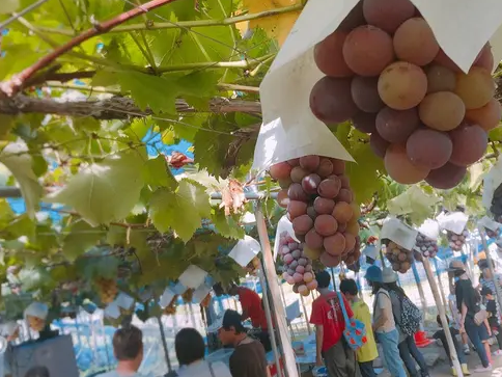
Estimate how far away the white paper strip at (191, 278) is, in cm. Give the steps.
Endpoints: (201, 268), (184, 286)
True size ≈ 23.3 cm
Apparent size = √((201 - 184)² + (286 - 268)²) = 25 px
Focal length ≈ 510 px
Depth = focal length · true size / apparent size = 510 · 23.3 / 25 = 475.3 cm
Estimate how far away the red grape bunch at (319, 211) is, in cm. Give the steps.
Endpoints: (303, 156), (336, 265)
True size ≈ 28.2 cm
Apparent size = √((336 - 303)² + (265 - 156)²) = 114 px
Depth = focal length · true size / apparent size = 510 · 28.2 / 114 = 126.2 cm
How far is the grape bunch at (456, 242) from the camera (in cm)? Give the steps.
Endpoints: (456, 233), (456, 251)
True size ≈ 23.5 cm
Apparent size = 251 - 233 = 18 px
Depth = focal length · true size / apparent size = 510 · 23.5 / 18 = 665.8 cm
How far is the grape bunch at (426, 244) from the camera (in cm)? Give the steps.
Endpoints: (417, 231), (434, 257)
True size ≈ 34.7 cm
Apparent size = √((434 - 417)² + (257 - 231)²) = 31 px
Depth = focal length · true size / apparent size = 510 · 34.7 / 31 = 570.9 cm
